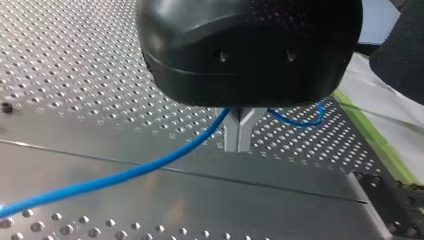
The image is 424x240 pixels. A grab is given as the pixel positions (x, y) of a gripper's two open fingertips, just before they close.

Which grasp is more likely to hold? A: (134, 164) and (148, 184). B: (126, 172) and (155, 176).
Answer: A

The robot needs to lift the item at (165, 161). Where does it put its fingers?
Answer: [[125, 166], [143, 187]]

